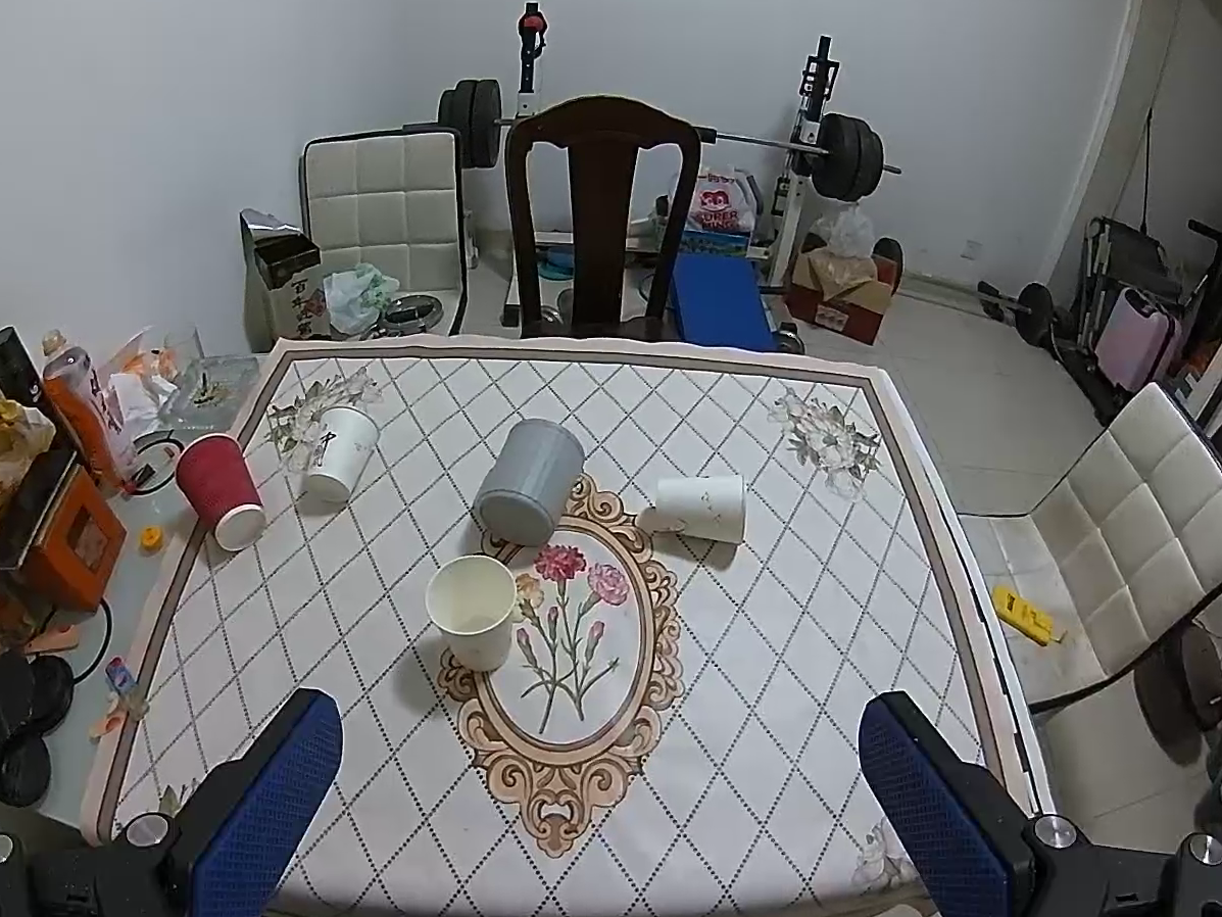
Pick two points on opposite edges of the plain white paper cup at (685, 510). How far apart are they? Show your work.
True size ≈ 8.8 cm
Opposite edges: (653, 510), (745, 510)
Size in the image = 745 - 653 = 92 px
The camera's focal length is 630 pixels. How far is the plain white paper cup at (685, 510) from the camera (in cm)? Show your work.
Distance = focal length × true size / size in the image = 630 × 8.8 / 92 = 60.3 cm
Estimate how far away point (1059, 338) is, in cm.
233.5
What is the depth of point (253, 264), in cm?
109.8
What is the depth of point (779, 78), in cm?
186.8
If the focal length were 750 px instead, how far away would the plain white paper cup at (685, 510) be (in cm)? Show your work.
Distance = focal length × true size / size in the image = 750 × 8.8 / 92 = 71.7 cm
